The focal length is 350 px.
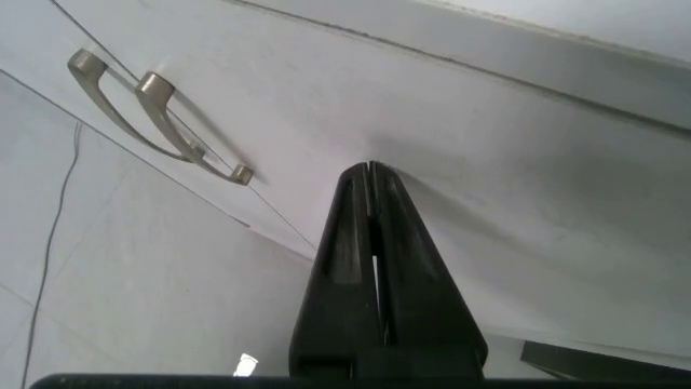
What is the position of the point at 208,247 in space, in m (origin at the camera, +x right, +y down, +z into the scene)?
(-0.367, 0.150, 0.972)

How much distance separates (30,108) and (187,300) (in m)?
0.96

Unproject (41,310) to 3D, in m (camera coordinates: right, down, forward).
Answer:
(-0.869, 0.340, 1.021)

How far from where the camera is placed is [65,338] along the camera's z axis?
0.98 metres

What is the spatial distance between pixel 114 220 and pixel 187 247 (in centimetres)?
26.5

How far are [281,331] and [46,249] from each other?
0.79 m

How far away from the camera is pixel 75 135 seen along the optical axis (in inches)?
46.77

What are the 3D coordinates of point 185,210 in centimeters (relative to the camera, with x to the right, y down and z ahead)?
(-45.3, 4.9, 102.0)

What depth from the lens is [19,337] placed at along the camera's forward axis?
39.61 inches

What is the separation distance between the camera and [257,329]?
899 millimetres

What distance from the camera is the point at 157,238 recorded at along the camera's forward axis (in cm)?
101.0

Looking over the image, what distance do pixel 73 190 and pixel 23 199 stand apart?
0.600ft

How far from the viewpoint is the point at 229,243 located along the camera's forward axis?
0.96 meters

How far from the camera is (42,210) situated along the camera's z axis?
111.3cm

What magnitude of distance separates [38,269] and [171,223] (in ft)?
1.46

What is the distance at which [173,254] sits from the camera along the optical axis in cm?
98.7

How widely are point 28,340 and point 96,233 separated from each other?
1.107 ft

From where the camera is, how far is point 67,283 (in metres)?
1.03
